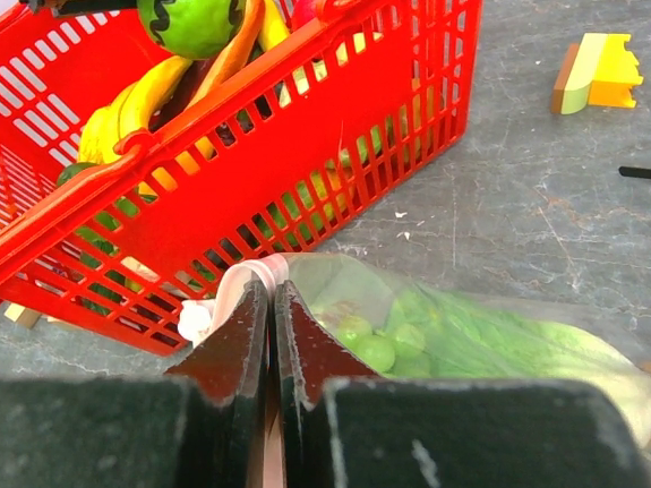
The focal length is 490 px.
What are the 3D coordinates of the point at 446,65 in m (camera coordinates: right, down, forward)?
(0.098, -0.146, 0.408)

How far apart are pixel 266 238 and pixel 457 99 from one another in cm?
21.4

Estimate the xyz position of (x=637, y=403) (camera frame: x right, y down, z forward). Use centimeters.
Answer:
(20.3, 10.4, 34.0)

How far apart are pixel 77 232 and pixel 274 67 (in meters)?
0.161

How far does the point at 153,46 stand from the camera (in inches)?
20.22

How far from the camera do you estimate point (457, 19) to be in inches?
14.77

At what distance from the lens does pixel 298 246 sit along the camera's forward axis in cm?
46.5

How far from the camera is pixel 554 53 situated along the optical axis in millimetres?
541

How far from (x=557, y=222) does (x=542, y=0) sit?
0.311m

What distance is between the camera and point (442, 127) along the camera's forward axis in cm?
46.9

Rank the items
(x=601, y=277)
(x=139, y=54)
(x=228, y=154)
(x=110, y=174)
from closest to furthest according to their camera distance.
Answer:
(x=110, y=174) < (x=228, y=154) < (x=601, y=277) < (x=139, y=54)

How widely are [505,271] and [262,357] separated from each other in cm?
36.8

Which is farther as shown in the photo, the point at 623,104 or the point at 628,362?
the point at 623,104

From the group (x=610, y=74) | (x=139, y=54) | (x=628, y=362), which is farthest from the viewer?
(x=139, y=54)

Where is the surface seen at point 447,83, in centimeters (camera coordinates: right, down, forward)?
(10.3, -13.8, 42.7)

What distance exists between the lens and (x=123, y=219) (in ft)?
0.994

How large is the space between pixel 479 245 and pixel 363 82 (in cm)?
18.3

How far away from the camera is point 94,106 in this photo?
1.698ft

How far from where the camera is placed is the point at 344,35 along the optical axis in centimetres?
31.4

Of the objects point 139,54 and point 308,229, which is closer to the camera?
point 308,229

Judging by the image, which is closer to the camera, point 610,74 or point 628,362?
point 628,362

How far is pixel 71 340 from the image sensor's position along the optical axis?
517mm

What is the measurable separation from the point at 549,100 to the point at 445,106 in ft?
0.444
